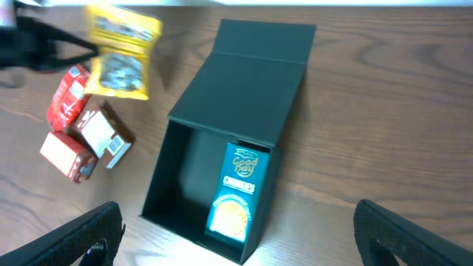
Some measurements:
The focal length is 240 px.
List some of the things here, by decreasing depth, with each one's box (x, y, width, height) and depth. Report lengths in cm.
1. red snack packet: [47, 64, 43, 68]; 60.3 cm
2. red and white box: [40, 132, 58, 51]; 54.8 cm
3. brown and white box: [75, 103, 58, 65]; 54.2 cm
4. black open box: [141, 20, 175, 244]; 42.4 cm
5. blue cookie package: [206, 143, 63, 100]; 39.8 cm

